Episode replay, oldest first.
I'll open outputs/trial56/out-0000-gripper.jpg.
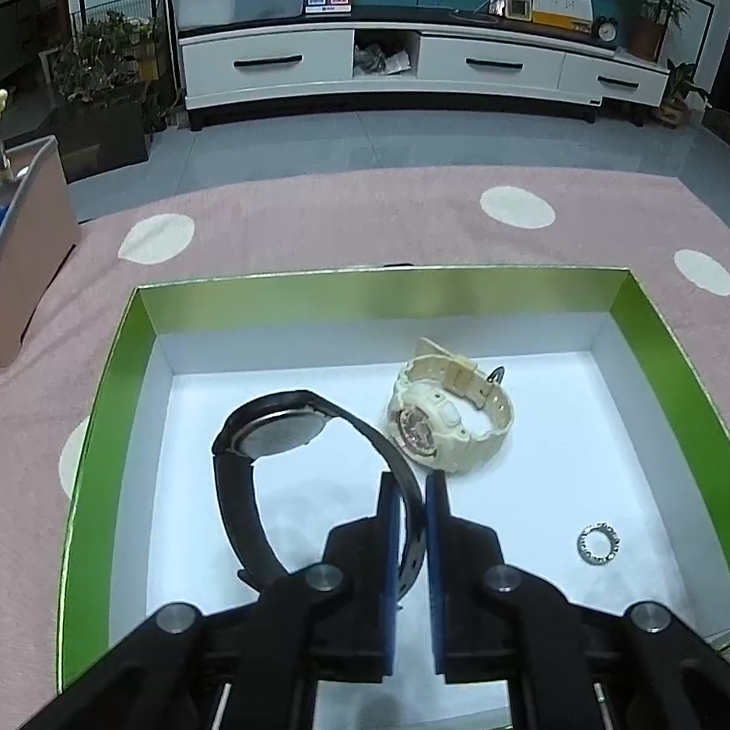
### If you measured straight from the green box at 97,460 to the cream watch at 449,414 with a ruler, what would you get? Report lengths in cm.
15.6

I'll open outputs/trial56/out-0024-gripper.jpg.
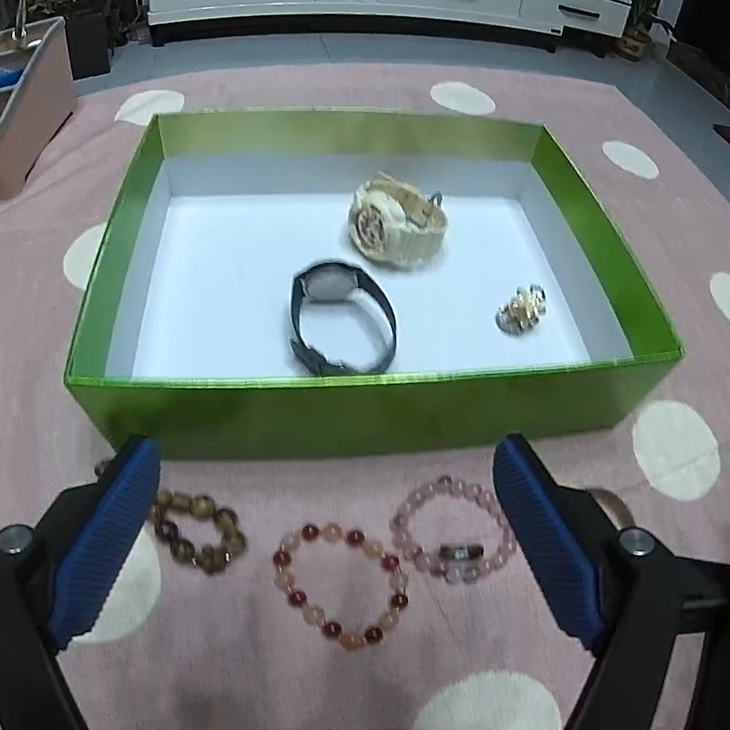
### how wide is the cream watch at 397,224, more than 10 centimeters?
No.

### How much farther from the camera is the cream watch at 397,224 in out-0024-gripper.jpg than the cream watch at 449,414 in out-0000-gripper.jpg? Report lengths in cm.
7.5

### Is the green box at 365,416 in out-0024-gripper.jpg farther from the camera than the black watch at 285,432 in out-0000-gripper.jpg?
Yes.

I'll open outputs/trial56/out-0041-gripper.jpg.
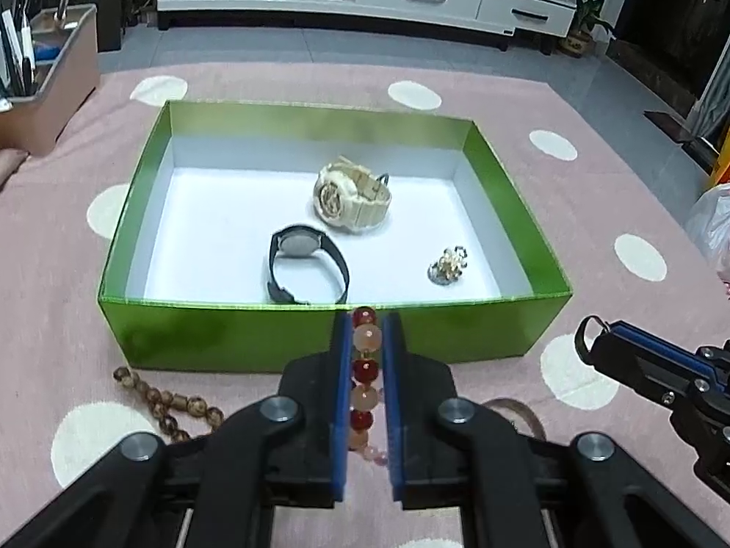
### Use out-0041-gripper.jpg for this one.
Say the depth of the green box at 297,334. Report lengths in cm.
23.4

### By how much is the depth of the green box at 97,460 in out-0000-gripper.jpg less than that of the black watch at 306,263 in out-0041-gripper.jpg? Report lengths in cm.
17.5

